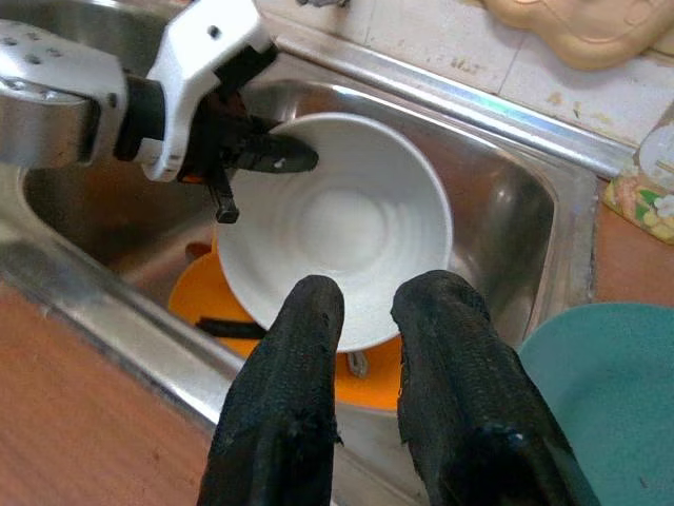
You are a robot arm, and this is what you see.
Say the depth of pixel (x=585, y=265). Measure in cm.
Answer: 30.5
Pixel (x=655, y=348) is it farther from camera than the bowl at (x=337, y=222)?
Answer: no
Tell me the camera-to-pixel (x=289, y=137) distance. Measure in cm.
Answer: 30.5
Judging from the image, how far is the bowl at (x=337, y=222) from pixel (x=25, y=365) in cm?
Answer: 22.6
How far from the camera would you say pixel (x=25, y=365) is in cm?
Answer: 17.4
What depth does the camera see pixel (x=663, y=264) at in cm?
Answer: 33.8
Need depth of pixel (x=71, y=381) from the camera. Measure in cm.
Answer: 17.2
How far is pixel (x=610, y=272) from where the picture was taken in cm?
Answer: 31.5
